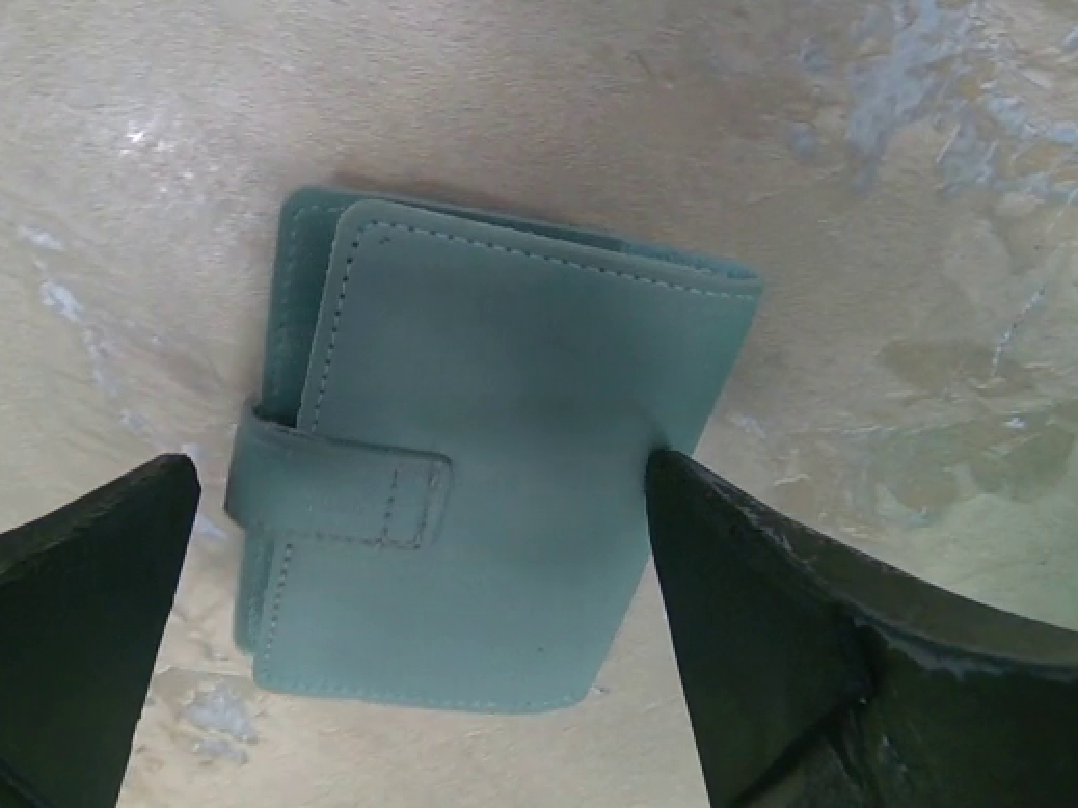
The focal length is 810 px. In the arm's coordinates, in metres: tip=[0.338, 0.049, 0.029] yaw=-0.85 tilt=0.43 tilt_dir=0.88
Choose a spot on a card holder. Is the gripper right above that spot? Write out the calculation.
Card holder: at (484, 495)
Going straight down, the gripper lands at: (418, 471)
Offset right in the image ≈ 0.012 m
Offset up in the image ≈ -0.001 m
Image right, in the arm's axes = (cos(yaw), sin(yaw)) = (cos(-0.85), sin(-0.85)) = (0.660, -0.751)
Image up, in the arm's axes = (-sin(yaw), cos(yaw)) = (0.751, 0.660)
Move = offset right × image right + offset up × image up = 0.012 × (0.660, -0.751) + (-0.001) × (0.751, 0.660) = (0.007, -0.010) m
New position = tip + move = (0.338, 0.049) + (0.007, -0.010) = (0.345, 0.039) m
Length of the move = √(0.007² + (-0.010)²) = 0.012 m
Lined up (within 0.02 m)? 0.012 < 0.02, so yes
